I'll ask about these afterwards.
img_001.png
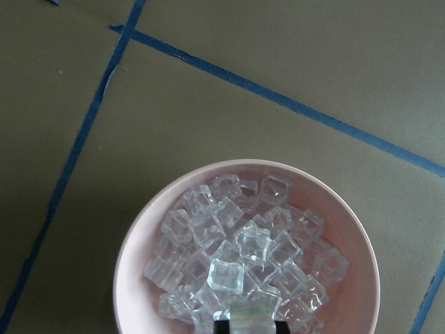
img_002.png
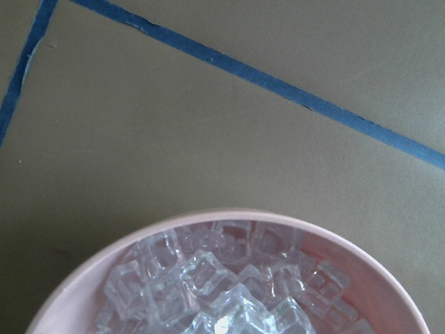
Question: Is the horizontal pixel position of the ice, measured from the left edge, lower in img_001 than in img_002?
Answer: Yes

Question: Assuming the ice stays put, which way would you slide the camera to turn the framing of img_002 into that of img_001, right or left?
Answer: Right

